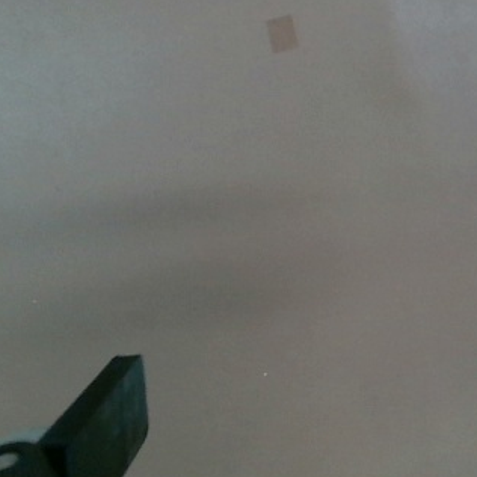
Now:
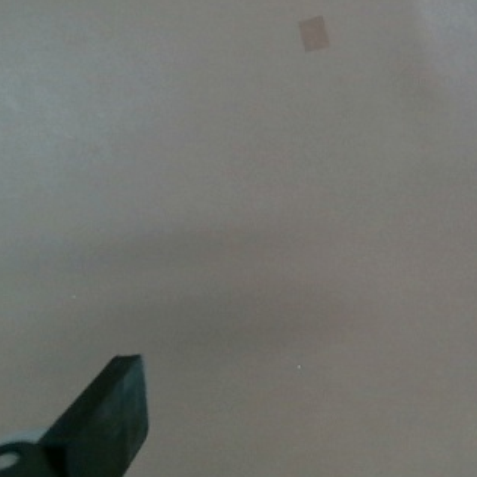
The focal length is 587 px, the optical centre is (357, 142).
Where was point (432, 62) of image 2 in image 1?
[405, 66]
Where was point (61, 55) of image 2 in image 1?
[15, 52]
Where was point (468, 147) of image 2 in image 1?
[441, 155]
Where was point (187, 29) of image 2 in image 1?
[148, 27]
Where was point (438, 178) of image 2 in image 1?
[409, 187]
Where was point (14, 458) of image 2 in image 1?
on the gripper
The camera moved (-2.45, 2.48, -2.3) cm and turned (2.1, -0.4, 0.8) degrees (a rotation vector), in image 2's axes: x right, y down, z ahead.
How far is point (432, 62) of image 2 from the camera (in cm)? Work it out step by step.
In image 1: (405, 66)
Lens distortion: small
Corrected for the turn = (405, 66) rotated by (-2.1, 0.4, -0.8) degrees = (408, 87)
Shift in y = 87 − 62 = 25 px
Pixels from centre = 87 − 142 = -55 px
Depth = (focal length × move down − pixels from centre × move ahead) / shift = (587 × 2.48 − (-55) × (-2.3)) / 25 = (1455.76 − 126.5) / 25 = 1329.26 / 25 = 53.2 cm
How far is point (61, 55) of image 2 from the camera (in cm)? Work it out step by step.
In image 1: (15, 52)
Lens distortion: small
Corrected for the turn = (15, 52) rotated by (-2.1, 0.4, -0.8) degrees = (21, 79)
Shift in x = 21 − 61 = -40 px
Pixels from centre = 21 − 357 = -336 px
Depth = (focal length × move right − pixels from centre × move ahead) / shift = (587 × (-2.45) − (-336) × (-2.3)) / (-40) = (-1438.15 − 772.8) / (-40) = -2210.95 / (-40) = 55.3 cm
